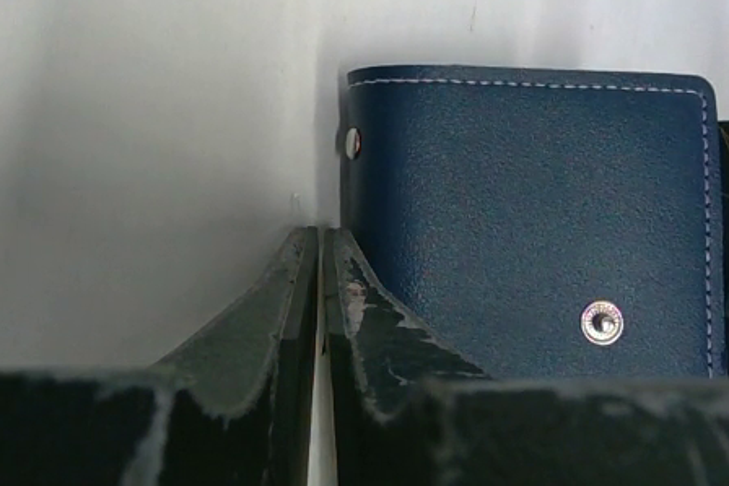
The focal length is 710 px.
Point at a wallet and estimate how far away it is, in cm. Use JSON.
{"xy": [532, 195], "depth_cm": 14.1}
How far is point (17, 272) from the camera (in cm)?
12.5
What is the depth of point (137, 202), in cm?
13.7
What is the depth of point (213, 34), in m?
0.147
